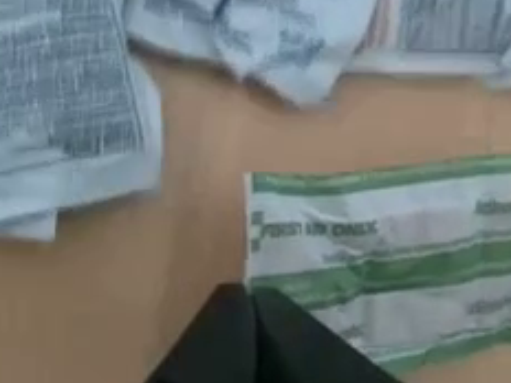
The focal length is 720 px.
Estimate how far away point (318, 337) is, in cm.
8.7
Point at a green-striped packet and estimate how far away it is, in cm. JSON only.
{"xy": [421, 256], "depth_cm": 13.7}
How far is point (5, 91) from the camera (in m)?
0.122
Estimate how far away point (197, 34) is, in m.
0.131
